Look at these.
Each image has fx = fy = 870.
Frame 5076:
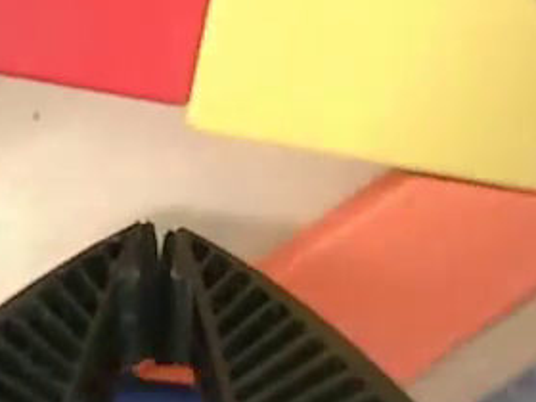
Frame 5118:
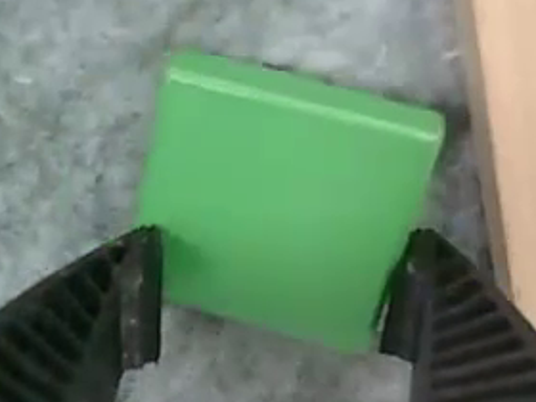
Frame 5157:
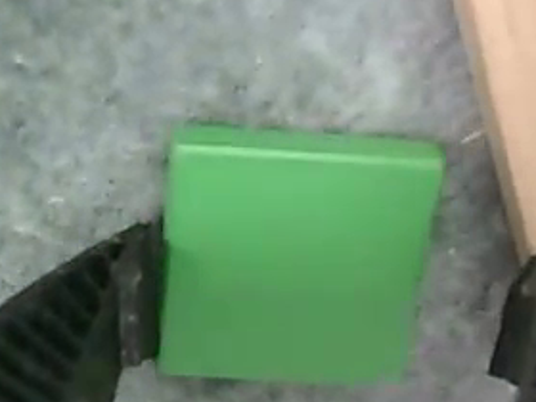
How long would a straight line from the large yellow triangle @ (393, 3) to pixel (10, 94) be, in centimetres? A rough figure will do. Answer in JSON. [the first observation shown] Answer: {"answer_cm": 6}
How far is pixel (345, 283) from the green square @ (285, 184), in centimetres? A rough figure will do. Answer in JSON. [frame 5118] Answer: {"answer_cm": 2}
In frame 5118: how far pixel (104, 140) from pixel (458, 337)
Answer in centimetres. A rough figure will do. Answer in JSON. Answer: {"answer_cm": 5}
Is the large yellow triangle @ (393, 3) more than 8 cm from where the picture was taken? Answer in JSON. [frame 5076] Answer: {"answer": true}
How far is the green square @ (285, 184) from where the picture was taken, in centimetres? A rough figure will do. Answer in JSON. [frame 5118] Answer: {"answer_cm": 13}
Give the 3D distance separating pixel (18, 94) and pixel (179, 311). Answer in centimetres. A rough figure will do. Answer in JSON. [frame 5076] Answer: {"answer_cm": 4}
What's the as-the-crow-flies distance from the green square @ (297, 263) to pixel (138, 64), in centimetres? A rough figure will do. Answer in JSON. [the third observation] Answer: {"answer_cm": 4}
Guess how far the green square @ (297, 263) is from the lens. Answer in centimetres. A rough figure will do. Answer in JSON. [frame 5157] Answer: {"answer_cm": 13}
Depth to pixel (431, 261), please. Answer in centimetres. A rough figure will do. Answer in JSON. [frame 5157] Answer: {"answer_cm": 13}
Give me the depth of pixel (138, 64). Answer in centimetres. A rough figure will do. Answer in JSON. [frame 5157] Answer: {"answer_cm": 12}
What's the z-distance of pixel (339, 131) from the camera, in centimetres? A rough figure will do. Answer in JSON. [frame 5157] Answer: {"answer_cm": 12}
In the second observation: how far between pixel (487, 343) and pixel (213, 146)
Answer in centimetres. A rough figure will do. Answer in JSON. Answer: {"answer_cm": 4}
